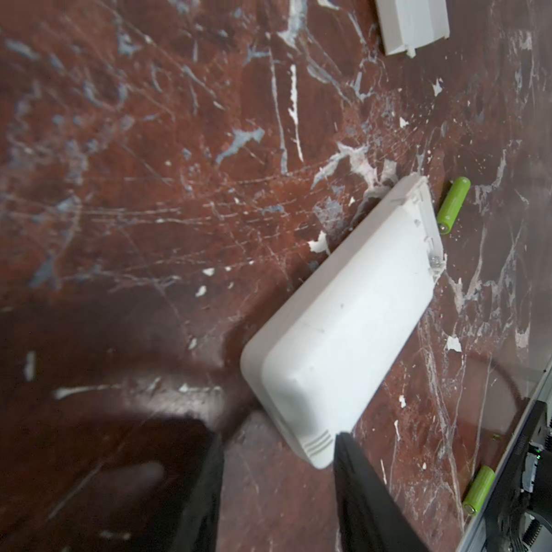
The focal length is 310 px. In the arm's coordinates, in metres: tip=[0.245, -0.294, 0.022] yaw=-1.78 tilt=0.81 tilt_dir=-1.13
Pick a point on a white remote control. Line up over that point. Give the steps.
White remote control: pixel (344, 324)
Going straight down, the gripper lands at: (246, 434)
Offset right in the picture ≈ 0.031 m
Offset up in the picture ≈ 0.033 m
Picture right, in the arm's axes = (cos(yaw), sin(yaw)) = (cos(-1.78), sin(-1.78)) = (-0.208, -0.978)
Picture up, in the arm's axes = (-sin(yaw), cos(yaw)) = (0.978, -0.208)
Move = offset right × picture right + offset up × picture up = 0.031 × (-0.208, -0.978) + 0.033 × (0.978, -0.208) = (0.026, -0.037) m
Target = tip + move = (0.245, -0.294) + (0.026, -0.037) = (0.271, -0.331) m
Length of the move = √(0.026² + (-0.037)²) = 0.045 m
Lined up before the move (within 0.02 m)? 0.045 ≥ 0.02, so no
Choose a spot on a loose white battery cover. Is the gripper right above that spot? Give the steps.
Loose white battery cover: pixel (416, 23)
Going straight down, the gripper lands at: (246, 434)
Offset right in the picture ≈ 0.096 m
Offset up in the picture ≈ 0.169 m
Picture right, in the arm's axes = (cos(yaw), sin(yaw)) = (cos(-1.78), sin(-1.78)) = (-0.208, -0.978)
Picture up, in the arm's axes = (-sin(yaw), cos(yaw)) = (0.978, -0.208)
Move = offset right × picture right + offset up × picture up = 0.096 × (-0.208, -0.978) + 0.169 × (0.978, -0.208) = (0.145, -0.129) m
Target = tip + move = (0.245, -0.294) + (0.145, -0.129) = (0.390, -0.423) m
Length of the move = √(0.145² + (-0.129)²) = 0.194 m
Lined up (within 0.02 m)? 0.194 ≥ 0.02, so no
